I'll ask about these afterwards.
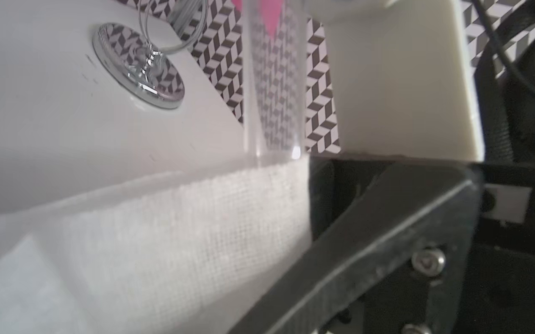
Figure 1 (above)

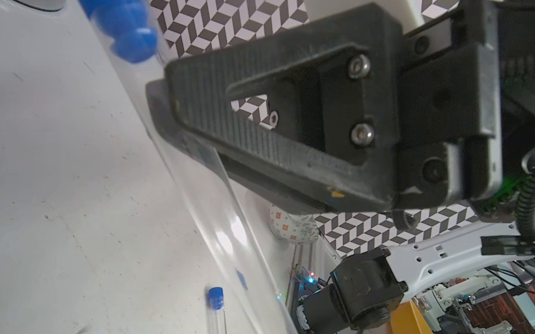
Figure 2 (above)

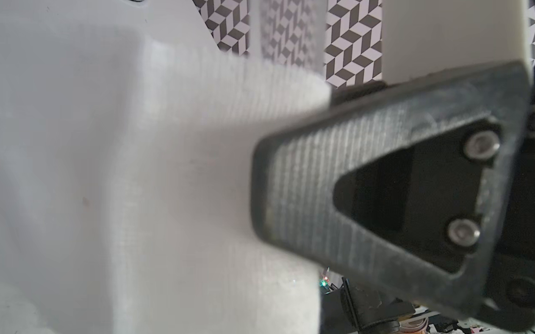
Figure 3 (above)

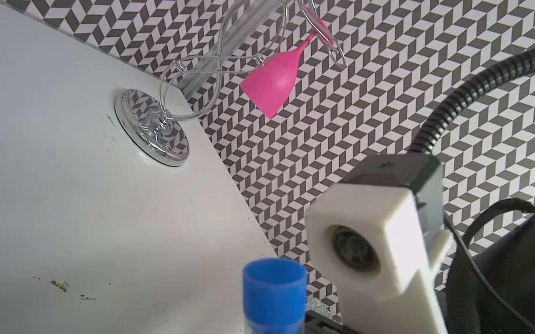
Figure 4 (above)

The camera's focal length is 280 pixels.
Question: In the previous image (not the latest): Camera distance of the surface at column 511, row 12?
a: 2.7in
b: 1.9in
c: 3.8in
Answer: c

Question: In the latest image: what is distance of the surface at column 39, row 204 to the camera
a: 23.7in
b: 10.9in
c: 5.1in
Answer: b

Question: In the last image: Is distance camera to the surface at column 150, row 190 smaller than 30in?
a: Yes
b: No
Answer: a

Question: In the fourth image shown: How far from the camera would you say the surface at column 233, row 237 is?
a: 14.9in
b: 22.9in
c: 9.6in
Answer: b

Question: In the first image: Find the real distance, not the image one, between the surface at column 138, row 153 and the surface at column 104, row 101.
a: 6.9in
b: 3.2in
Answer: b

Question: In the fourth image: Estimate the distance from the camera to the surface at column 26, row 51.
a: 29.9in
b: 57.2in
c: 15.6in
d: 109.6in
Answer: c

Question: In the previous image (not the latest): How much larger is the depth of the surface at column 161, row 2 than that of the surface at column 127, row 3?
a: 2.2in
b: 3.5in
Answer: b

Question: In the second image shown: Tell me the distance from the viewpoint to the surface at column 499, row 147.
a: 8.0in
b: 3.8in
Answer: b

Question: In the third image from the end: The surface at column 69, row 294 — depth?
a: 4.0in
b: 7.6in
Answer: b

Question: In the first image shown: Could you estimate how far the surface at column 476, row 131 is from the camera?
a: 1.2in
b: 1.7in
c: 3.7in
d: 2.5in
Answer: c

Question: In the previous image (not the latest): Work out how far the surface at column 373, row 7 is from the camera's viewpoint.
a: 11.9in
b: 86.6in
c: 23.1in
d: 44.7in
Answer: c

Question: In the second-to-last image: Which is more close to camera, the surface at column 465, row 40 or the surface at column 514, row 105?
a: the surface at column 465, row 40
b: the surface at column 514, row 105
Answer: b

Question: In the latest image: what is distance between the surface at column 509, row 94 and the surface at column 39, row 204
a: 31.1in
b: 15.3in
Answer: a

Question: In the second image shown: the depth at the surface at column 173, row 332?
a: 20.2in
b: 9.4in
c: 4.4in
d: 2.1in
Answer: b

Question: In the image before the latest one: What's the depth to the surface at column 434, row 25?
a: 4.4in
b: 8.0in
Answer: a

